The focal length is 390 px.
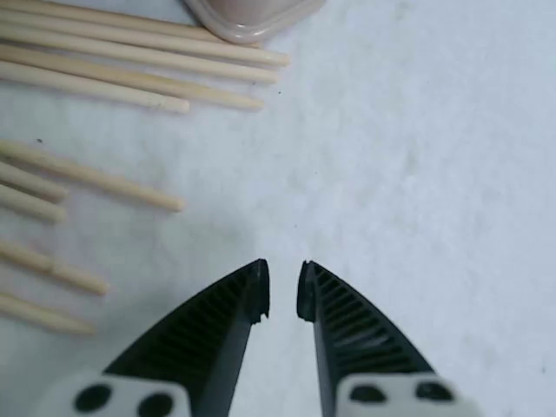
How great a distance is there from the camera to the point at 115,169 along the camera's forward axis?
0.192 meters

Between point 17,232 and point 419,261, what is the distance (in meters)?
0.214

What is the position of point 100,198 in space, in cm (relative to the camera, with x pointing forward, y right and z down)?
(18.9, -9.0, -0.5)

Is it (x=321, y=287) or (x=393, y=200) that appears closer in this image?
(x=321, y=287)

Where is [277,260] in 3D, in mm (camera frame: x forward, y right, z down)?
(212, -5, 28)

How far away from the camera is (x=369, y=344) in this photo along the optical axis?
9.3 cm

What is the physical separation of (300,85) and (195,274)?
12.1 cm

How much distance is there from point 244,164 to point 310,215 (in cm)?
4.6

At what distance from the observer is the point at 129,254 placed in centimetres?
19.0

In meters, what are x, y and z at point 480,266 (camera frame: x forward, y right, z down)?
(0.255, 0.126, 0.037)

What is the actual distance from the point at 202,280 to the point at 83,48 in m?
0.128

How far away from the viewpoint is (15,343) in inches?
6.80

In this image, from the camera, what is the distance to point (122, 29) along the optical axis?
198 mm

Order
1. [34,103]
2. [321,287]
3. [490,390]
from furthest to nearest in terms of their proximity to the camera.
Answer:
[490,390] → [34,103] → [321,287]

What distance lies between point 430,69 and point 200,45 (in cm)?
15.1

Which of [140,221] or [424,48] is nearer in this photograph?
[140,221]

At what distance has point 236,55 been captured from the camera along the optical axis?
21.2 centimetres

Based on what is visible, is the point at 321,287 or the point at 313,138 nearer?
the point at 321,287

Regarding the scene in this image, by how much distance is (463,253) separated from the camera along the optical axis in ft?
0.825

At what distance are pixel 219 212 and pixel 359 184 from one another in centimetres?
8.5

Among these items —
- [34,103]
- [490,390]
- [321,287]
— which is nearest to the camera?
[321,287]

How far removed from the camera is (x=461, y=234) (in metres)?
0.253

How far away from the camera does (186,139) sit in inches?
8.01
